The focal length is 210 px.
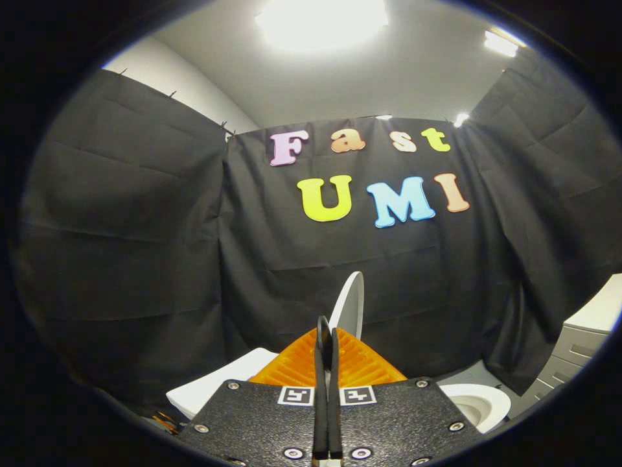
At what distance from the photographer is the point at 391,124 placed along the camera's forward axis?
1222 millimetres

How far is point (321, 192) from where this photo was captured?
1127 millimetres

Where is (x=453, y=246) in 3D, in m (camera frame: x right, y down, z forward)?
(0.730, 0.073, 0.917)

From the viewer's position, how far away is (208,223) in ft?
3.058

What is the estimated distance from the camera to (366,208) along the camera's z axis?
1.071 m

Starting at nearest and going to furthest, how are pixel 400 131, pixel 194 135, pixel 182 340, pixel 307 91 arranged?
1. pixel 182 340
2. pixel 194 135
3. pixel 400 131
4. pixel 307 91

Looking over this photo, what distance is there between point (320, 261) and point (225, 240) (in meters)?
0.461

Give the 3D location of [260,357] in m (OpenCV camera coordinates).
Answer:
(-0.128, 0.333, 0.412)

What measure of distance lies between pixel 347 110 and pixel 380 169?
172.8 centimetres

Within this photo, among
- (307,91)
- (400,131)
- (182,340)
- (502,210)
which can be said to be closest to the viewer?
(182,340)

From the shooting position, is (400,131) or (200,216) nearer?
(200,216)

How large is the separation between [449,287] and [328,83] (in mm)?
2498

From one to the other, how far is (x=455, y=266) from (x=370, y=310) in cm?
51.3

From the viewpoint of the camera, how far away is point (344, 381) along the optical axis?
3.02 inches

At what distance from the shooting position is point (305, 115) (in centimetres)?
235.5

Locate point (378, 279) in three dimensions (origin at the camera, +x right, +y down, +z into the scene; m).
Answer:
(0.315, 0.248, 0.946)

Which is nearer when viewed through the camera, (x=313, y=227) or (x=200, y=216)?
(x=200, y=216)

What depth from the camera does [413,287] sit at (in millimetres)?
910

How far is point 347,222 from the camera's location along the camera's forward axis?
41.74 inches

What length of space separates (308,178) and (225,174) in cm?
48.3

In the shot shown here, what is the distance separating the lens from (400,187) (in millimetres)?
1064

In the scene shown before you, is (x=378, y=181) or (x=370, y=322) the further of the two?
(x=378, y=181)

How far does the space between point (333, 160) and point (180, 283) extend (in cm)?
108.6
